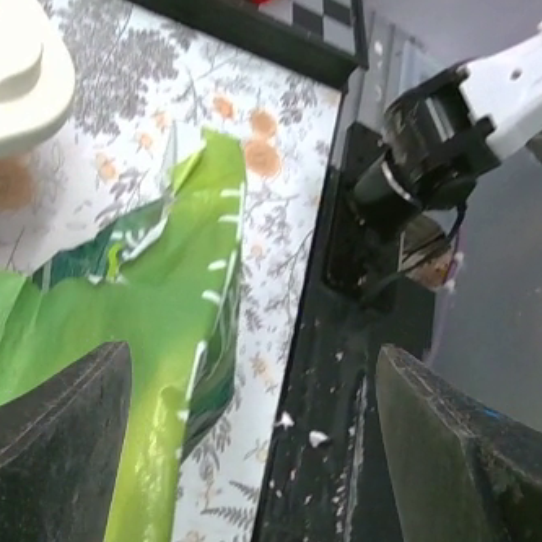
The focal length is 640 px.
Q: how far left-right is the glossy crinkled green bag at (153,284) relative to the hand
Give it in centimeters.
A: 3.7 left
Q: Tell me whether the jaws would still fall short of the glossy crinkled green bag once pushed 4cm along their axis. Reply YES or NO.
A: YES
